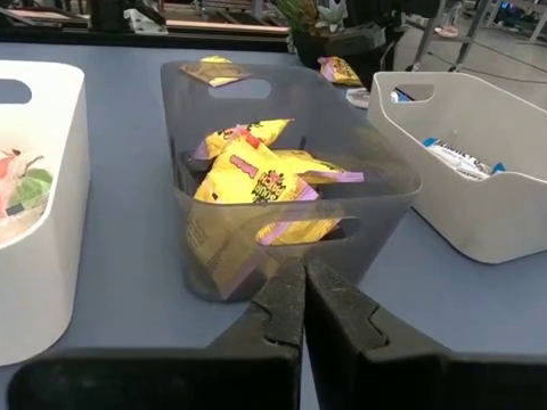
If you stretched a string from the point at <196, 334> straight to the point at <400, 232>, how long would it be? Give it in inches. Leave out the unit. 7.2
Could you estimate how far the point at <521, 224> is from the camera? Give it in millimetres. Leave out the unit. 252
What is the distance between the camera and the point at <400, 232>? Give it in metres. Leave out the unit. 0.302
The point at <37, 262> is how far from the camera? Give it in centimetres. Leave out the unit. 14.3
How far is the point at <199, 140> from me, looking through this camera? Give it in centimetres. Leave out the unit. 32.9
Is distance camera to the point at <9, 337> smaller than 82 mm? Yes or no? No.
